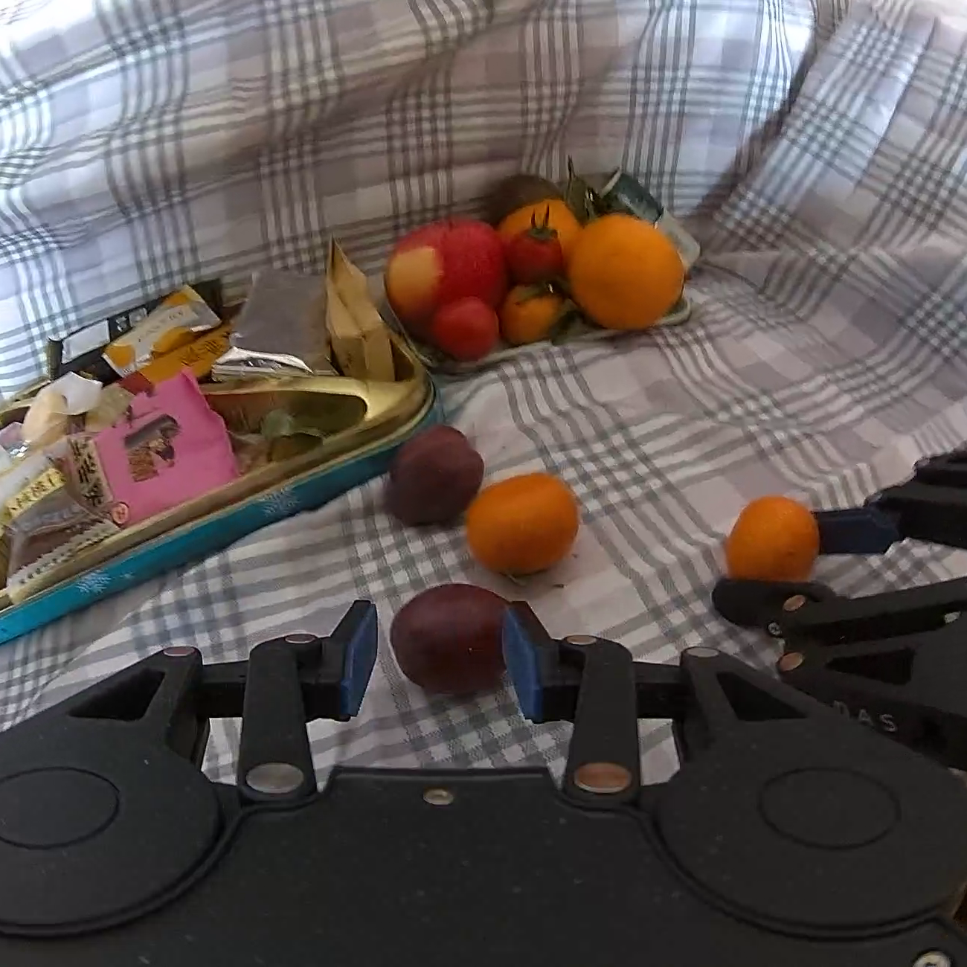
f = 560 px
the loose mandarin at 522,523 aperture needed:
0.04 m
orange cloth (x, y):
can't see any orange cloth
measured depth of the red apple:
0.28 m
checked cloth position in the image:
697,417
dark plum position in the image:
449,638
